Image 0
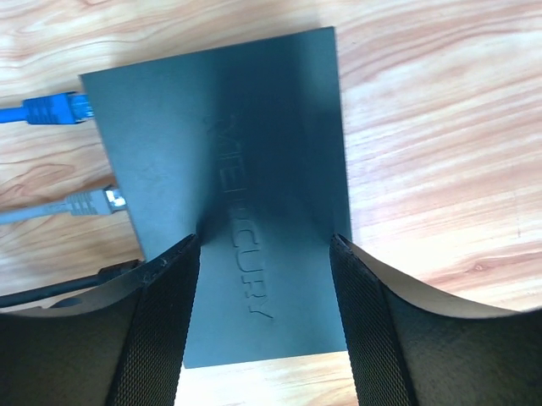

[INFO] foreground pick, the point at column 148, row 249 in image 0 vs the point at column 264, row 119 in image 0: the point at column 264, row 119 in image 0
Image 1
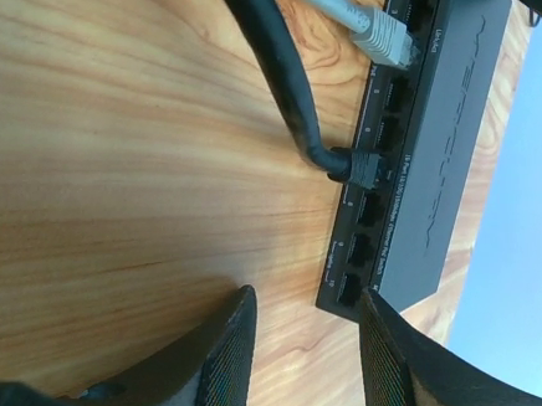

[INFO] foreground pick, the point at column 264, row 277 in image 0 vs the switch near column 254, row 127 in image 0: the switch near column 254, row 127 in image 0
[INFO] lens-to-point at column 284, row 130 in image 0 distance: 13.2 cm
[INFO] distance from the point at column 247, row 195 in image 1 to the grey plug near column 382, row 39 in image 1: 6.7 cm
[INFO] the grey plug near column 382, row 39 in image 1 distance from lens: 15.5 cm
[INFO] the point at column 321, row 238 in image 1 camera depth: 18.5 cm
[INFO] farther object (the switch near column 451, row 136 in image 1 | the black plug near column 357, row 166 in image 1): the switch
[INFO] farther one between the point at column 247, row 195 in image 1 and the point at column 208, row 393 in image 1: the point at column 247, row 195 in image 1
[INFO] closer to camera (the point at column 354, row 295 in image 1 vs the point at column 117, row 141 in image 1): the point at column 117, row 141 in image 1
